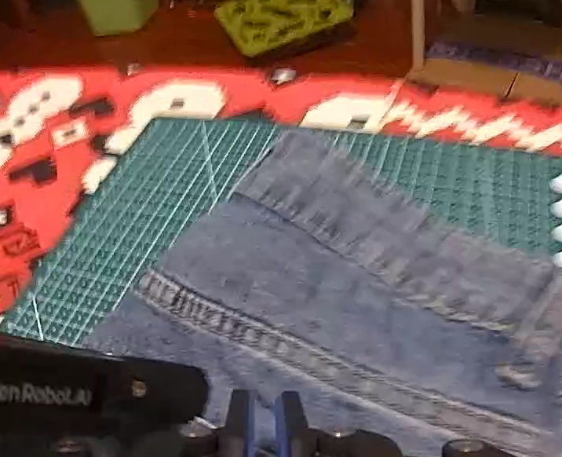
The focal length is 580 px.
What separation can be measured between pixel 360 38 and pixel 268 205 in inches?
51.76

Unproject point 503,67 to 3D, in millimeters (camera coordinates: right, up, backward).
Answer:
(518, 377, -1257)

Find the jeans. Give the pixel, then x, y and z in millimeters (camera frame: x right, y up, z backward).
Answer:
(363,296), at (31, -25, -217)

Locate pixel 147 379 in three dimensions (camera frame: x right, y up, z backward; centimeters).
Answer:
(-3.9, -4.5, -16.6)

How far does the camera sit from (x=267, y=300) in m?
0.216

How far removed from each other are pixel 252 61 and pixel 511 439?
51.11 inches

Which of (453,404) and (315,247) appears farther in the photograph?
(315,247)

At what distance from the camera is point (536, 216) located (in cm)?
27.6

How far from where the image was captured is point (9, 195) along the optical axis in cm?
35.8

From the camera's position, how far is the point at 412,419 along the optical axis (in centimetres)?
18.7

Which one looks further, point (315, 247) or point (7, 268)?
point (7, 268)

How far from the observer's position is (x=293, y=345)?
0.677ft

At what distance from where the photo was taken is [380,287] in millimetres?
220

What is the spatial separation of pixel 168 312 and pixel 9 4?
2122 mm

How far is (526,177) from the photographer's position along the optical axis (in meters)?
0.298

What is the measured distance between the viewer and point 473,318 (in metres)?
0.207

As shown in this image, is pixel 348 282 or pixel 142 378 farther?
pixel 348 282

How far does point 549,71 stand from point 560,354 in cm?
122.4
